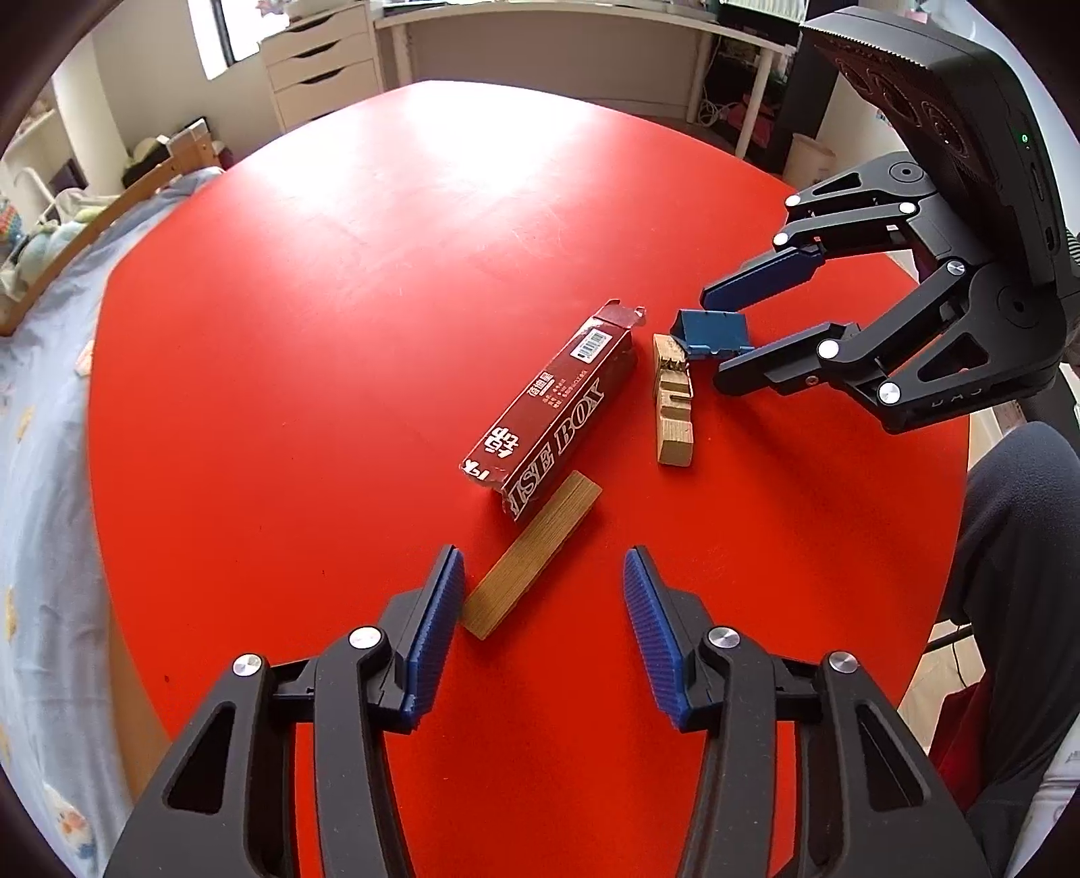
(1) How far are the dark red box @ column 530, row 443 and the wooden strip @ column 507, row 580 from each other? Report lengths in millimeters. Answer in JSON.
Solution: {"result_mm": 41}
(2) How much distance separates the camera from the dark red box @ column 530, row 443? Report lengths in millimeters. Answer in JSON.
Solution: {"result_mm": 125}
(3) Measured side to side, is the dark red box @ column 530, row 443 larger than 52 mm? Answer in JSON.
Solution: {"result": false}
(4) what depth is the wooden strip @ column 507, row 580 at
Report lengths in millimeters. Answer in JSON.
Solution: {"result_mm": 117}
